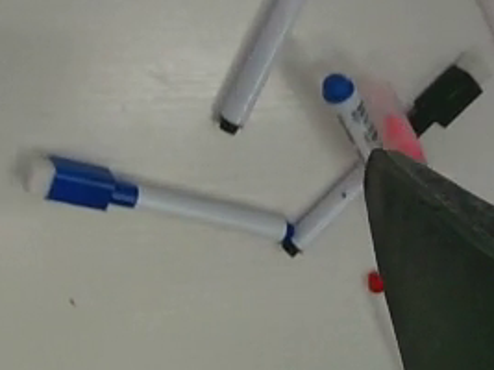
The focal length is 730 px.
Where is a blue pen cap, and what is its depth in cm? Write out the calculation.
Position in the image: (82, 184)
Opposite edges: (52, 177), (137, 195)
Size in pixels = √((137 − 52)² + (195 − 177)²) = 87 px
True size ≈ 3.2 cm
Distance = focal length × true size ÷ size in pixels = 730 × 3.2 ÷ 87 = 26.9 cm
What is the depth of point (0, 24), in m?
0.237
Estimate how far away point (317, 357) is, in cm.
33.2
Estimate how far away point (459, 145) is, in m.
0.316
